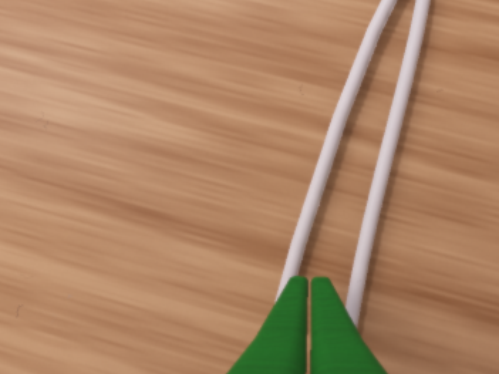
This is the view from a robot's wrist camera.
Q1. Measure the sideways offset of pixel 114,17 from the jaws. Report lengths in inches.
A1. Left: 2.6 in.

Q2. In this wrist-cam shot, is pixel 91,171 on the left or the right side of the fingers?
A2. Left.

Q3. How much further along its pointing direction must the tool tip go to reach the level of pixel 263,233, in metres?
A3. 0.018 m.

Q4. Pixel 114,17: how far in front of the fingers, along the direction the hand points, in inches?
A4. 1.8 in.

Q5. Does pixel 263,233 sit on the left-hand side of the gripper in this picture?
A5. Yes.

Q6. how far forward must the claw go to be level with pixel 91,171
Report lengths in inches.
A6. 1.0 in.

